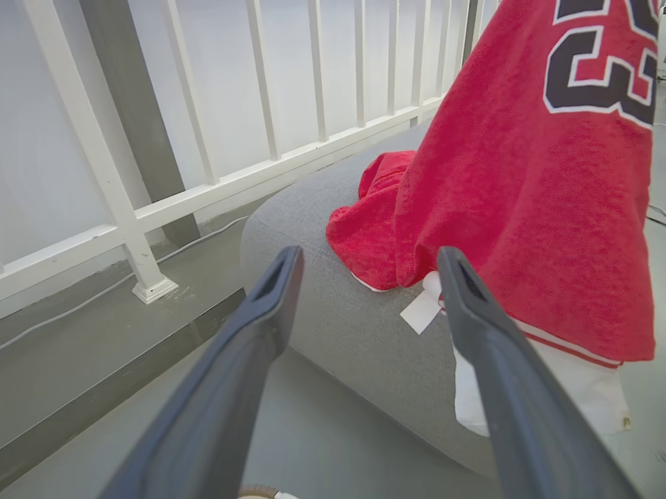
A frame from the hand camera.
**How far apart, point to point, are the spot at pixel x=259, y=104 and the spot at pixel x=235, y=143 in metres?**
0.147

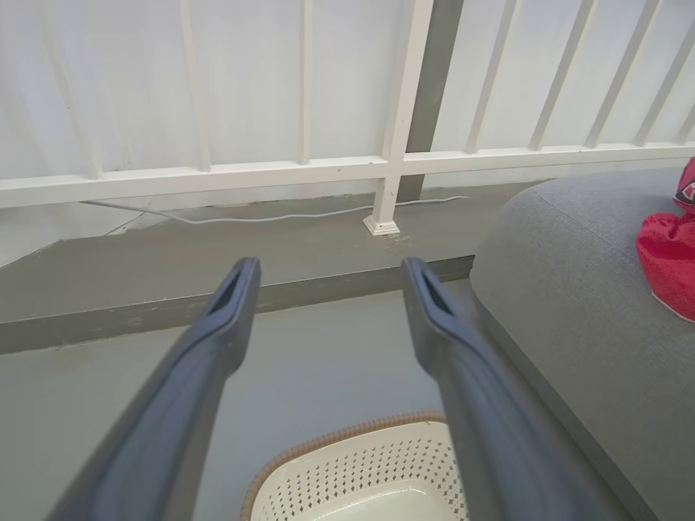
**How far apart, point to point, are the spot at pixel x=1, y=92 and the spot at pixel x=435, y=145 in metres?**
1.011

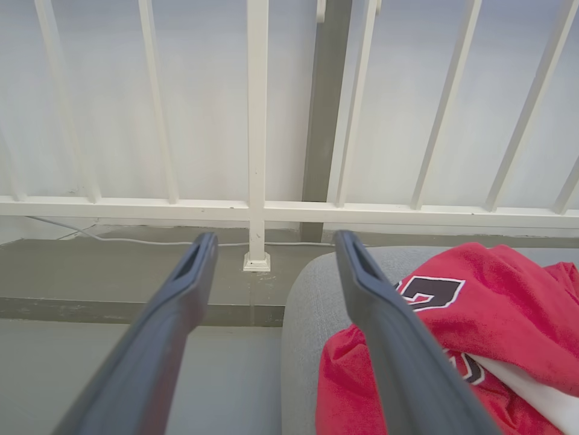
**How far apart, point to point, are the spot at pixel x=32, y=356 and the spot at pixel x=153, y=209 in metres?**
0.413

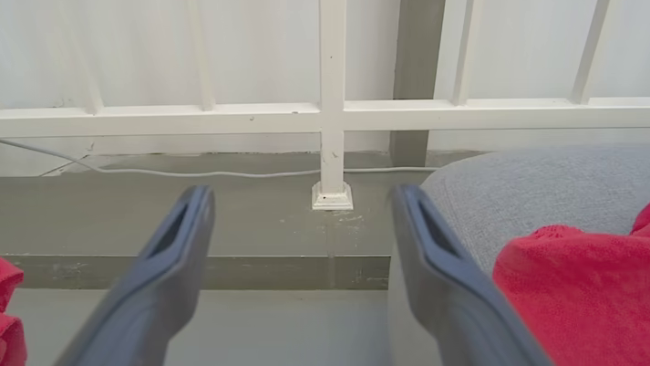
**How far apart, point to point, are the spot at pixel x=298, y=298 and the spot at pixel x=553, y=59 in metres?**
0.695

